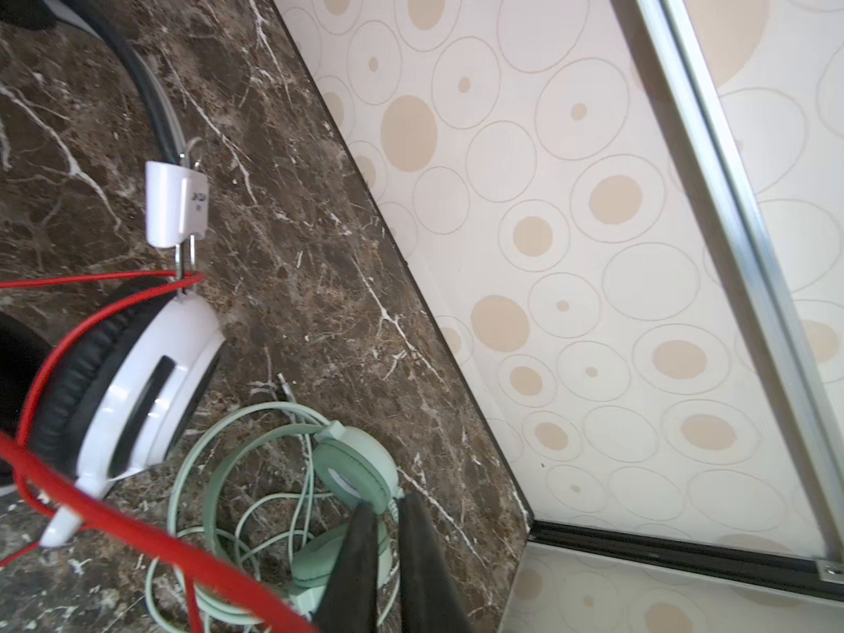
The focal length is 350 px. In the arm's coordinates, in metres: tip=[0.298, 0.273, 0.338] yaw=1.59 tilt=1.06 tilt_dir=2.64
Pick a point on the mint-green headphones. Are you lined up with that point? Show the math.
Mint-green headphones: at (353, 470)
Spot straight below the gripper: (147, 483)
Gap right in the picture ≈ 0.164 m
Gap up in the picture ≈ 0.009 m
Picture right, in the arm's axes = (cos(yaw), sin(yaw)) = (cos(1.59), sin(1.59)) = (-0.019, 1.000)
Picture up, in the arm's axes = (-sin(yaw), cos(yaw)) = (-1.000, -0.019)
Move = gap right * picture right + gap up * picture up = 0.164 * (-0.019, 1.000) + 0.009 * (-1.000, -0.019) = (-0.012, 0.164) m
New position = tip + move = (0.298, 0.273) + (-0.012, 0.164) = (0.286, 0.437) m
Distance to move = sqrt((-0.012)^2 + 0.164^2) = 0.164 m
Lined up (within 0.02 m)? 0.164 >= 0.02, so no
